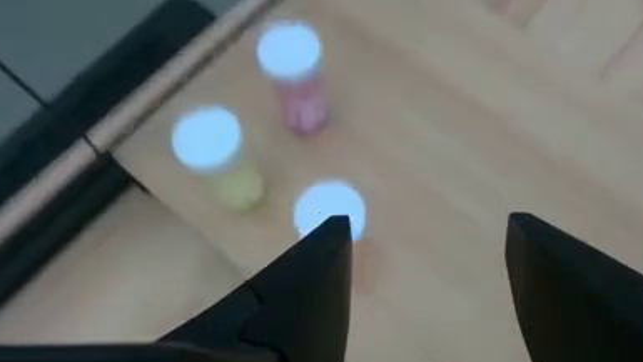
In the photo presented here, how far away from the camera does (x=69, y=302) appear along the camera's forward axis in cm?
30.5

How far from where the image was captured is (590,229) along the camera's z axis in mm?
249

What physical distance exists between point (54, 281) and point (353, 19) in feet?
0.710

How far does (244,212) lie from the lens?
0.877 feet

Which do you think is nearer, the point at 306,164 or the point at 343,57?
the point at 306,164

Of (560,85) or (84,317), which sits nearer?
(560,85)

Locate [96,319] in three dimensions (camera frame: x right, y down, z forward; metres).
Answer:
(-0.116, 0.072, 0.301)

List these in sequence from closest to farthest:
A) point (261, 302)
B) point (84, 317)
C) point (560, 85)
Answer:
point (261, 302)
point (560, 85)
point (84, 317)

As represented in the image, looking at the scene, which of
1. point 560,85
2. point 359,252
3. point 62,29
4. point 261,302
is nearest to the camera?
point 261,302

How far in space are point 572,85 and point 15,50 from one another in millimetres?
1488

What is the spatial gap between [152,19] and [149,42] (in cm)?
3.6

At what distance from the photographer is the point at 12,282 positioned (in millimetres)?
301

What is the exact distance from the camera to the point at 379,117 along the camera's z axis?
27.9cm

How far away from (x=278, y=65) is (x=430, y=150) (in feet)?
0.305

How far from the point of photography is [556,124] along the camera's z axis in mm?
269

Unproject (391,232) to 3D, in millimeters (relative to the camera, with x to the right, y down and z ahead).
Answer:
(34, 24, 258)

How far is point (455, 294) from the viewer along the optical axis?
0.803ft

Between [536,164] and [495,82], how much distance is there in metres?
0.051

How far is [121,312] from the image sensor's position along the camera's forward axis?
0.301m

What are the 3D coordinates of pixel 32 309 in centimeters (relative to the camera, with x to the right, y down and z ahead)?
(-15.0, 6.7, 30.5)

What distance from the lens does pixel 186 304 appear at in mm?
299

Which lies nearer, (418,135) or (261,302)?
(261,302)

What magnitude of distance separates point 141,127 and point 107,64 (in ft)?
1.436
